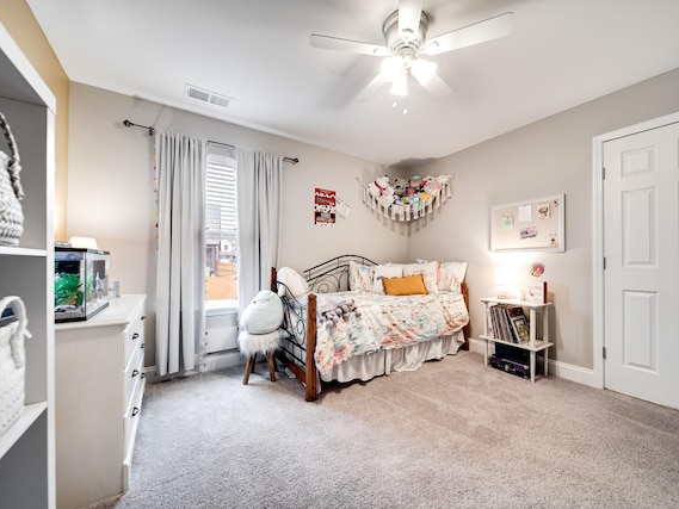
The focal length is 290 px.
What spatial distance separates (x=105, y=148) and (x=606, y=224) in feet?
14.0

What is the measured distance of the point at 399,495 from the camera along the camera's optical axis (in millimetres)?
1342

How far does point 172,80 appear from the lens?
237 cm

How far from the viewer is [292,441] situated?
1758mm

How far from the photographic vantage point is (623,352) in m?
2.25

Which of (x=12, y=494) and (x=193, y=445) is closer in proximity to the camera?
(x=12, y=494)

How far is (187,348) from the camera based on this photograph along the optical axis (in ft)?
8.79

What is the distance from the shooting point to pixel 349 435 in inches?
70.8

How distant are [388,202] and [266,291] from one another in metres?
2.16

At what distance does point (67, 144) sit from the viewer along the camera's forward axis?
235cm

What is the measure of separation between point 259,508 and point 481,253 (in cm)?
310

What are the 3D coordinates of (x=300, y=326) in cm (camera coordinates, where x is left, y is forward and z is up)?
(34, 257, -64)

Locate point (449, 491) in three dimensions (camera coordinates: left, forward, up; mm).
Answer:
(-532, 1351, -1139)

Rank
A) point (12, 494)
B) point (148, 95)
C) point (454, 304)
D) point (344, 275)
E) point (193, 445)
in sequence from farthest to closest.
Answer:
point (344, 275), point (454, 304), point (148, 95), point (193, 445), point (12, 494)

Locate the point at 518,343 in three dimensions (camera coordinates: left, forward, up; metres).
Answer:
(-1.68, 2.60, -0.84)

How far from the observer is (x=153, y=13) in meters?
1.73

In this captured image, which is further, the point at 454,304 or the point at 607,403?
the point at 454,304

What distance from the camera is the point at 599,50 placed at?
1831mm

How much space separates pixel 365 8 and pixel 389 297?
2.39m

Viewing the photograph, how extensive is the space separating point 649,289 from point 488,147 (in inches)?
79.7

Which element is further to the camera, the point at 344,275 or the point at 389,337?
the point at 344,275

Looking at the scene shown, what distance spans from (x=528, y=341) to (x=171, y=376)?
3.33 m

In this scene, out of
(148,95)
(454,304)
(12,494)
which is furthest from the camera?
(454,304)
